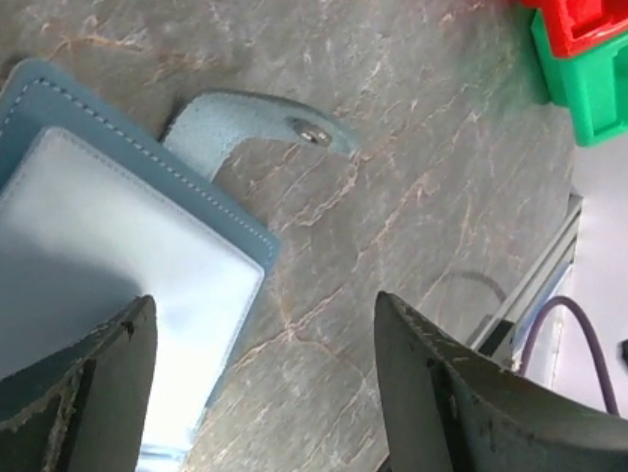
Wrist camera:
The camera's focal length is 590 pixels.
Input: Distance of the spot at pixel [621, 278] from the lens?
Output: 62.7cm
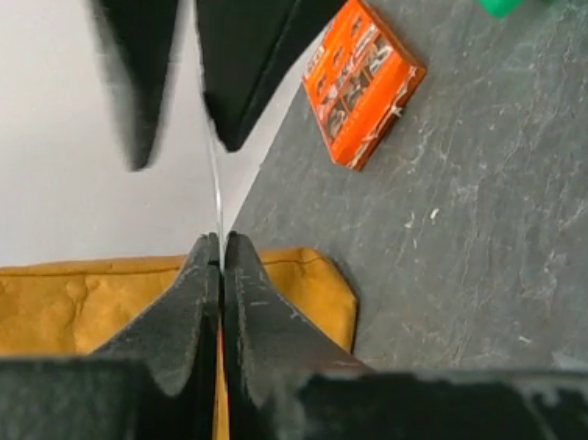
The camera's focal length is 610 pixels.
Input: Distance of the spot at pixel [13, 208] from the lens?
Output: 71.2cm
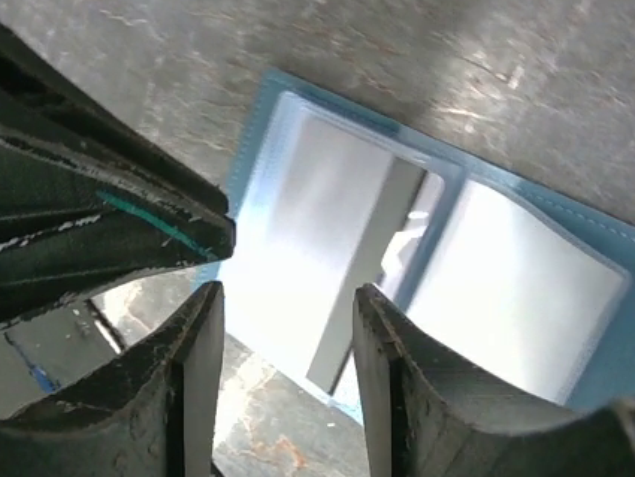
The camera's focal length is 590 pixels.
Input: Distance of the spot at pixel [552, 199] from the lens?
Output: 17.3cm
